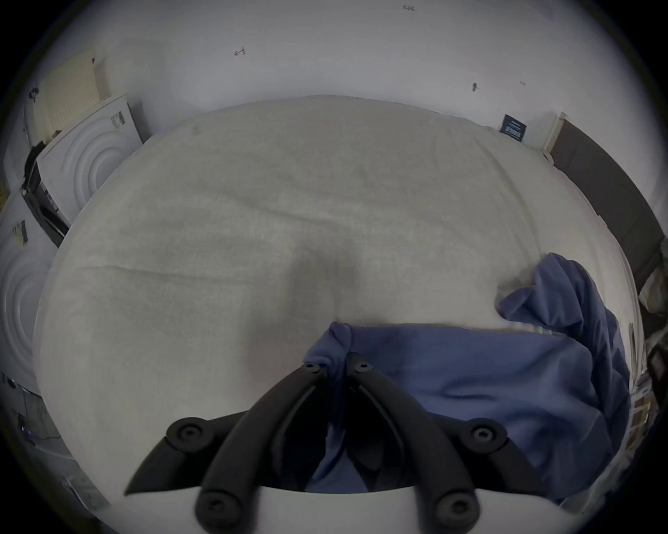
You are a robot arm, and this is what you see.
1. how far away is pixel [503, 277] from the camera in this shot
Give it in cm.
~14.4 cm
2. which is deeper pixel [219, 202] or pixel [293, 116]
pixel [293, 116]
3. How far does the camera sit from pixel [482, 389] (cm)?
~9.3 cm
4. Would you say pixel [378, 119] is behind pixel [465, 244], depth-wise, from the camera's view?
yes
